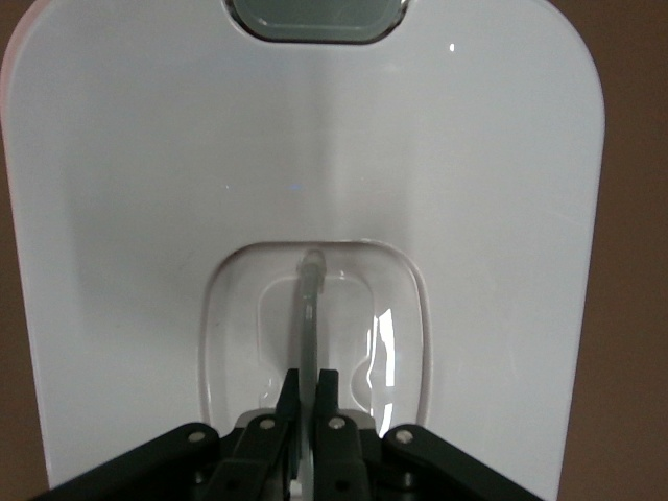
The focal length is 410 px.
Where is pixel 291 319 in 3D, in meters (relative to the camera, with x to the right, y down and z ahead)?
(-0.018, 0.026, 0.161)

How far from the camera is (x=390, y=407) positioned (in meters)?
0.171

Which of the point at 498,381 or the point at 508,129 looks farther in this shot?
the point at 498,381

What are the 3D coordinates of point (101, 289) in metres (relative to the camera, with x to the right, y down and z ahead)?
(-0.091, 0.013, 0.155)

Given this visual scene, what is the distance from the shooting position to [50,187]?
147 mm

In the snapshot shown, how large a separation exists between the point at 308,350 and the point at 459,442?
84mm

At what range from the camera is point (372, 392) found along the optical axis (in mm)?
168

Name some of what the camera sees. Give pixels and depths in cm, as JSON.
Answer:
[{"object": "grey handle", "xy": [310, 302], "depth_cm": 15.4}]

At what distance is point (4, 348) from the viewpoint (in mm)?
170

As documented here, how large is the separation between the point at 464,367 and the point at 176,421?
0.124 meters

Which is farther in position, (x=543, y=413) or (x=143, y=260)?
(x=543, y=413)

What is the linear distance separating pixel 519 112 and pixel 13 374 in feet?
0.767

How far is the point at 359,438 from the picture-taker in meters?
0.111

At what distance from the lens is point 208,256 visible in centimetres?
15.4

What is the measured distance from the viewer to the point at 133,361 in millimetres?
162

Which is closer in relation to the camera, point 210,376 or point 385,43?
point 385,43

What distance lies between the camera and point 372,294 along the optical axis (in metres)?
0.161
